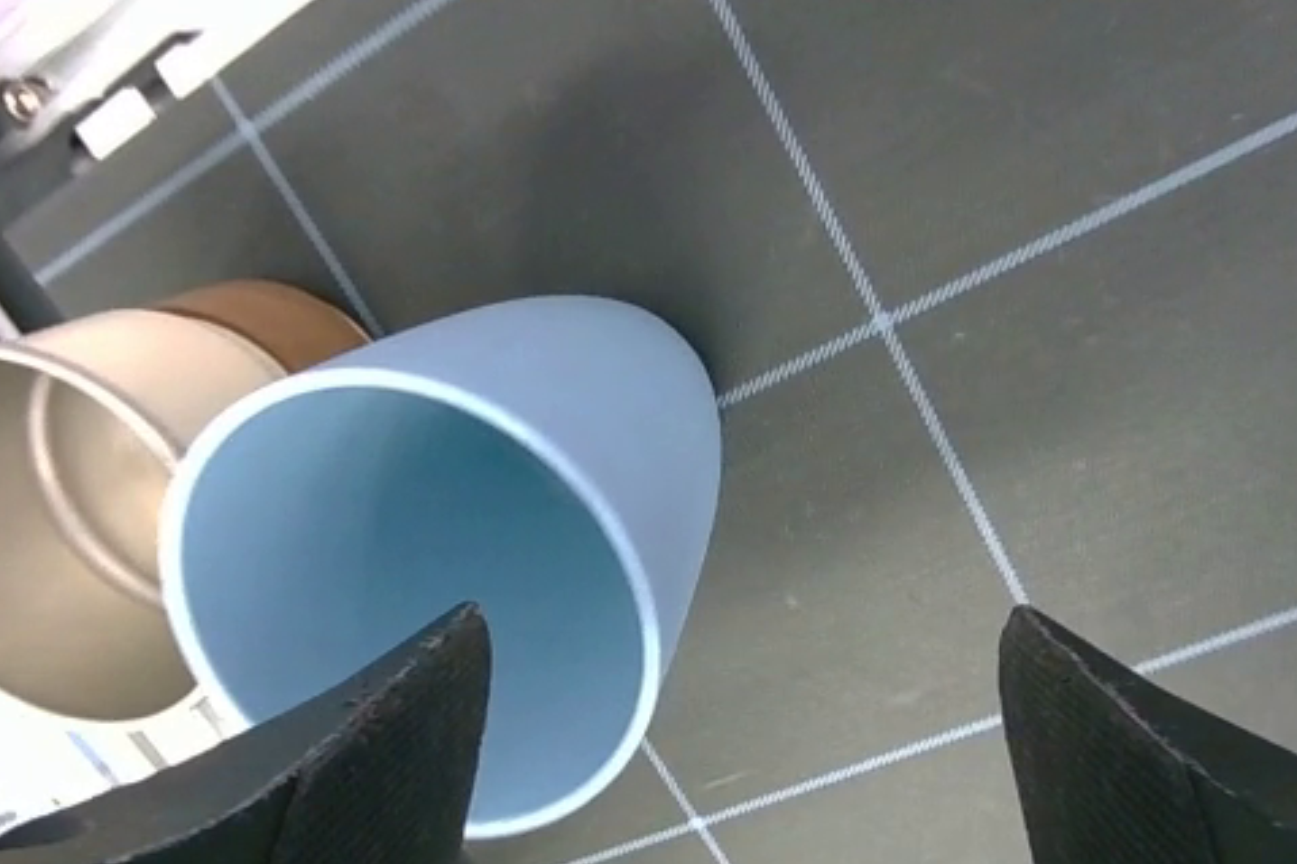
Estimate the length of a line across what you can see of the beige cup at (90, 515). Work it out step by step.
Real span ≈ 7.9 cm
Opposite edges: (90, 318), (90, 727)
Span in pixels = 727 - 318 = 409 px
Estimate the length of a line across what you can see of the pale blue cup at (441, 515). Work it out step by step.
Real span ≈ 7.0 cm
Opposite edges: (231, 408), (677, 636)
Span in pixels = sqrt((677 - 231)^2 + (636 - 408)^2) = 501 px
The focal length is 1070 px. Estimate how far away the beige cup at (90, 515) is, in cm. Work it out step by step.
Depth = focal length * real span / span in pixels = 1070 * 7.9 / 409 = 20.7 cm
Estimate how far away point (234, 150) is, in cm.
24.1
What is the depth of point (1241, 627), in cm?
24.7
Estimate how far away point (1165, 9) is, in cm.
20.1
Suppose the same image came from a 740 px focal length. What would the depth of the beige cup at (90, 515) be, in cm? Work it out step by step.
Depth = focal length * real span / span in pixels = 740 * 7.9 / 409 = 14.3 cm
